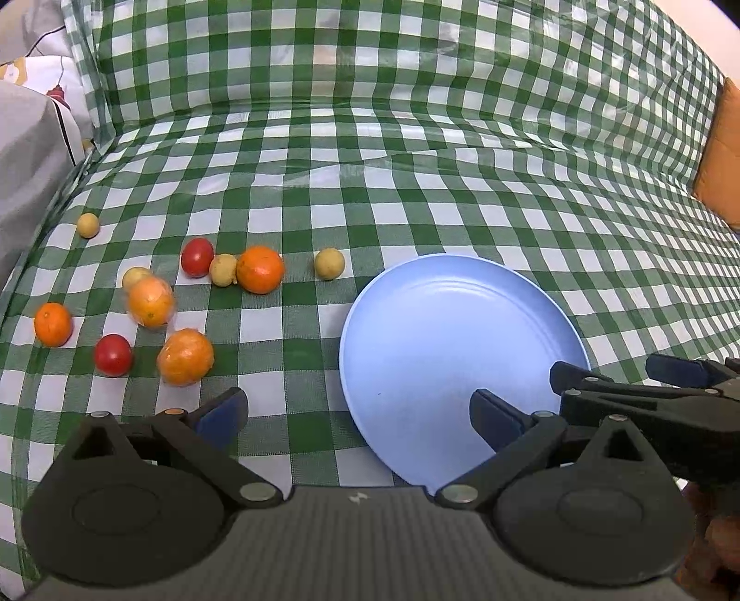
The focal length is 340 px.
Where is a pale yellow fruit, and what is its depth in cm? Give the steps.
Position in the image: (329, 261)
Edges: (314, 264), (345, 264)
Size in the image = 345 - 314 = 31 px
Actual size ≈ 2.6 cm
Distance = focal length × actual size / size in the image = 340 × 2.6 / 31 = 28.5 cm
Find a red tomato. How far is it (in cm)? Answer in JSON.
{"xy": [114, 358], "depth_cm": 20.0}
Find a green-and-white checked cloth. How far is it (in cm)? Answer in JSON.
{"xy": [538, 138], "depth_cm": 50.7}
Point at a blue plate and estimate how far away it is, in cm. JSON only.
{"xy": [438, 328], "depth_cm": 26.7}
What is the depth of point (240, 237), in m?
0.305
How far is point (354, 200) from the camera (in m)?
0.346
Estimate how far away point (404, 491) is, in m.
0.060
